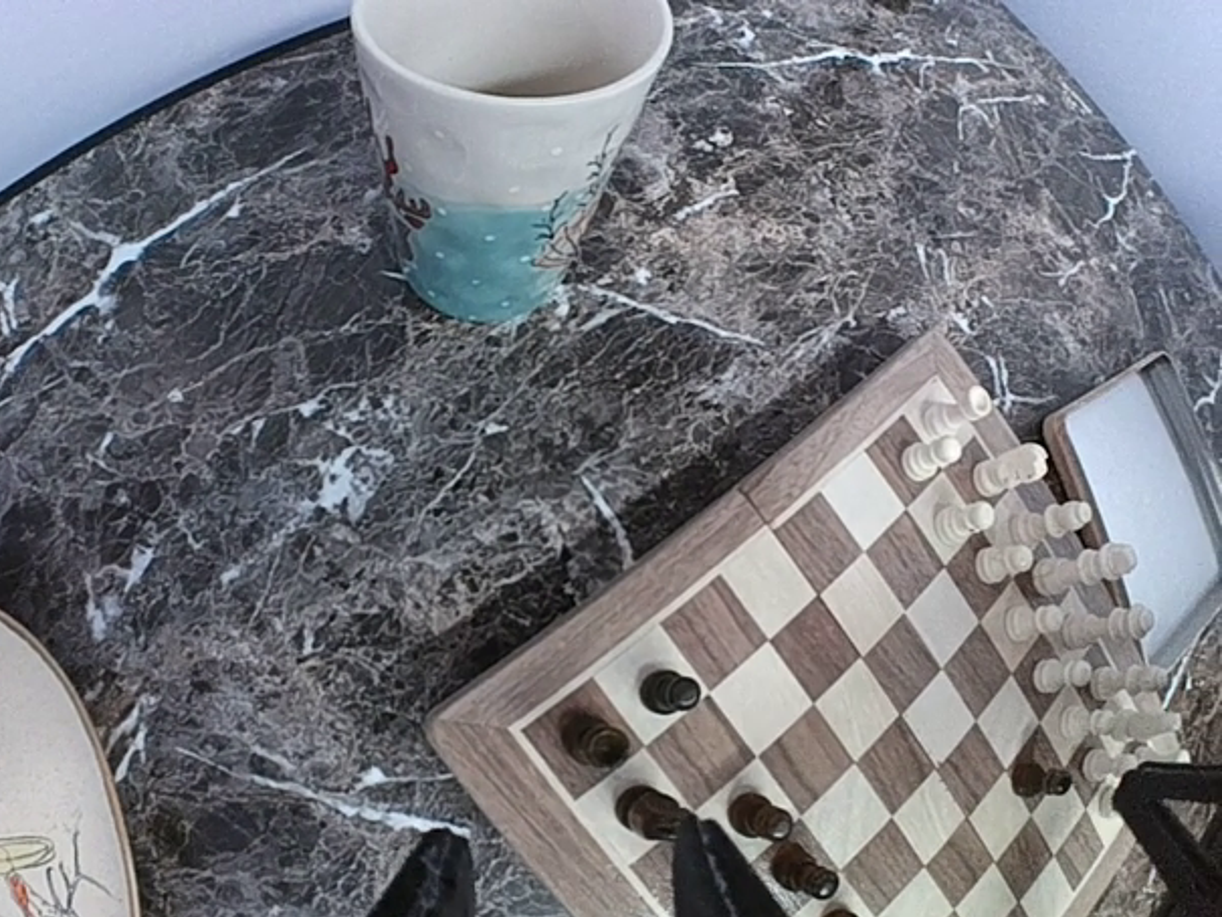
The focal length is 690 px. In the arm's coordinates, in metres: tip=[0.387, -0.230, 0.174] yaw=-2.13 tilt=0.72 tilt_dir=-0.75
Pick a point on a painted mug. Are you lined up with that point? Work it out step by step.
Painted mug: at (505, 102)
Where the gripper would land, going straight down: (508, 763)
Gap right in the image ≈ -0.011 m
Gap up in the image ≈ 0.159 m
Image right, in the arm's axes = (cos(yaw), sin(yaw)) = (cos(-2.13), sin(-2.13)) = (-0.531, -0.848)
Image up, in the arm's axes = (-sin(yaw), cos(yaw)) = (0.848, -0.531)
Move = gap right * image right + gap up * image up = -0.011 * (-0.531, -0.848) + 0.159 * (0.848, -0.531) = (0.141, -0.075) m
Target = tip + move = (0.387, -0.230) + (0.141, -0.075) = (0.528, -0.305) m
Distance to move = sqrt(0.141^2 + (-0.075)^2) = 0.160 m
Lined up (within 0.02 m)? 0.160 >= 0.02, so no
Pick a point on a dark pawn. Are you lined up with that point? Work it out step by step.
Dark pawn: at (667, 691)
Where the gripper would land, going straight down: (508, 763)
Gap right in the image ≈ 0.049 m
Gap up in the image ≈ 0.024 m
Image right, in the arm's axes = (cos(yaw), sin(yaw)) = (cos(-2.13), sin(-2.13)) = (-0.531, -0.848)
Image up, in the arm's axes = (-sin(yaw), cos(yaw)) = (0.848, -0.531)
Move = gap right * image right + gap up * image up = 0.049 * (-0.531, -0.848) + 0.024 * (0.848, -0.531) = (-0.006, -0.054) m
Target = tip + move = (0.387, -0.230) + (-0.006, -0.054) = (0.381, -0.284) m
Distance to move = sqrt((-0.006)^2 + (-0.054)^2) = 0.054 m
Lined up (within 0.02 m)? 0.054 >= 0.02, so no
